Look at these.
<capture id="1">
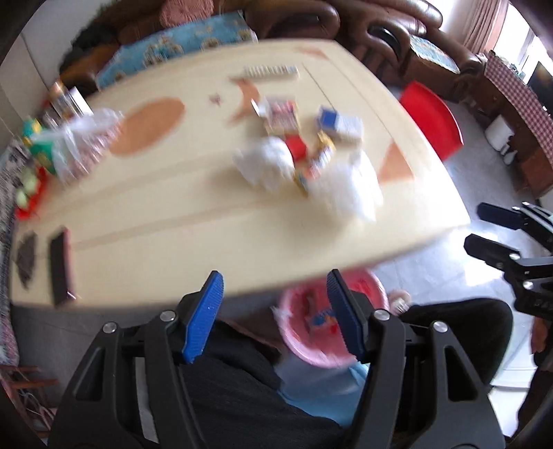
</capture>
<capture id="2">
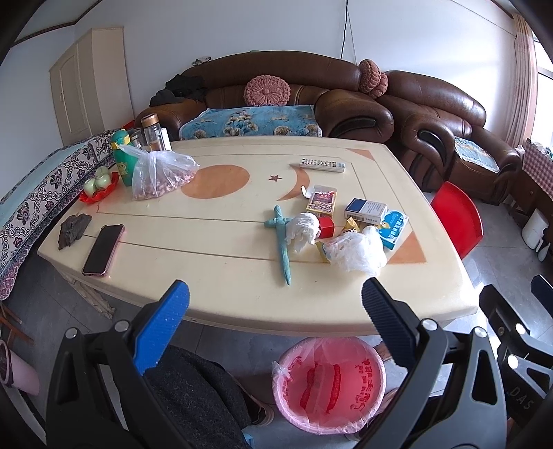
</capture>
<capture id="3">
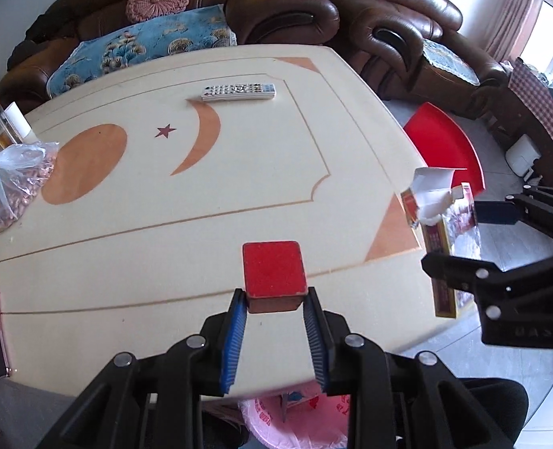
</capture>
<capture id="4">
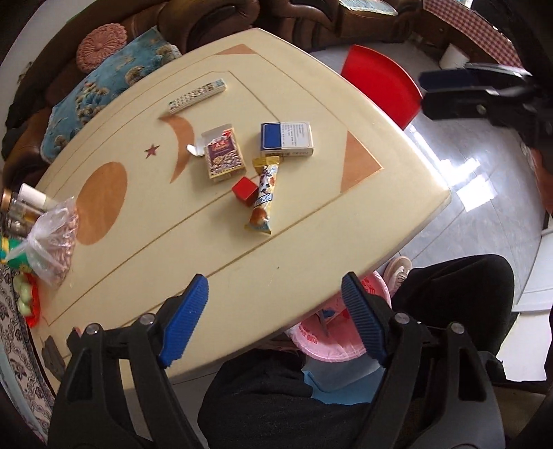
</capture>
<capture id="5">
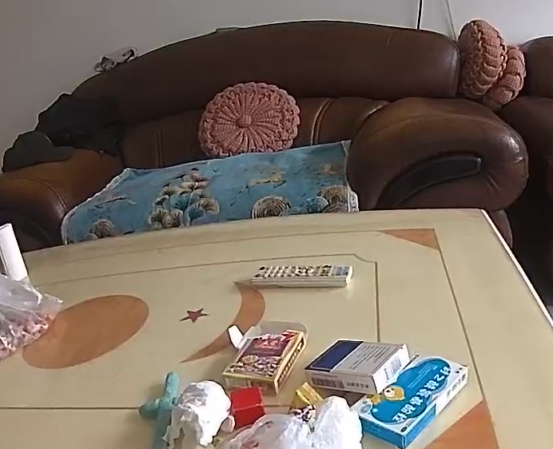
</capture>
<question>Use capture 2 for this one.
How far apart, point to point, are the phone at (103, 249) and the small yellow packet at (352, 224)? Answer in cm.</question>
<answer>57.7cm</answer>
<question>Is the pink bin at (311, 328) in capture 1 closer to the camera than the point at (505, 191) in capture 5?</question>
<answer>Yes</answer>
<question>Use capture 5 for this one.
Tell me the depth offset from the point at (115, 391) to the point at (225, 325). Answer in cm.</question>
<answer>10.4cm</answer>
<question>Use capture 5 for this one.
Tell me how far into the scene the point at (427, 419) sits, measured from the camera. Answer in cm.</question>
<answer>39.2cm</answer>
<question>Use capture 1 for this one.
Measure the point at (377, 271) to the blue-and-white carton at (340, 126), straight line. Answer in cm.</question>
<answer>59.5cm</answer>
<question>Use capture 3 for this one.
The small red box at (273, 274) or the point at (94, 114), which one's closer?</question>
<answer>The small red box at (273, 274)</answer>
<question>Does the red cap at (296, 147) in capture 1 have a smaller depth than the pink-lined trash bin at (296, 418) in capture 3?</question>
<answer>Yes</answer>
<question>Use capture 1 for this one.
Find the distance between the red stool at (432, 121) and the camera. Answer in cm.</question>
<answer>47.4cm</answer>
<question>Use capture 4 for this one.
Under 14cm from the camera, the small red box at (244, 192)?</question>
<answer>No</answer>
